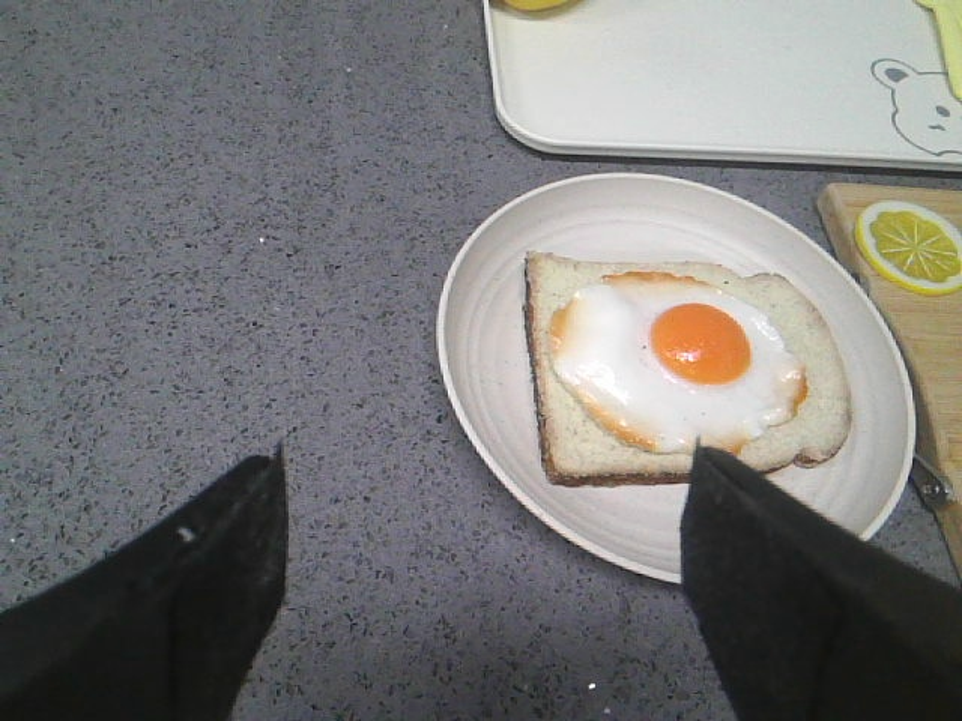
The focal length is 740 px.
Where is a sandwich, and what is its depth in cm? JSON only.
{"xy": [684, 368], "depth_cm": 29.9}
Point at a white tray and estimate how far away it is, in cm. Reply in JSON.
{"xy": [707, 77], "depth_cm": 45.5}
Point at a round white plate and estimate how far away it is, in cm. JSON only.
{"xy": [496, 322], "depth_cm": 32.8}
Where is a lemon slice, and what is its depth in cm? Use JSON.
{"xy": [910, 245], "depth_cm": 36.6}
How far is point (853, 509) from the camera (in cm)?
28.8
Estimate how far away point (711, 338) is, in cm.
30.5
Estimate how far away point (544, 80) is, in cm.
43.4
